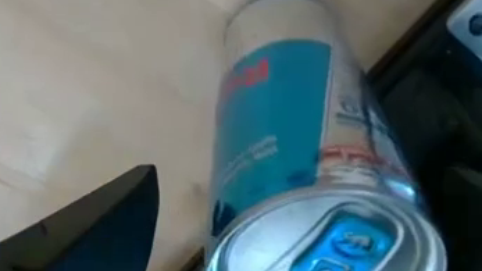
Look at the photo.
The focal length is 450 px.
> If I wanted my jaws lined up with the Spindrift can, how far would I slide sideways?
Maybe 0.003 meters to the right.
> If I'm looking through this camera, how far away is the Spindrift can?
About 0.093 meters from the camera.
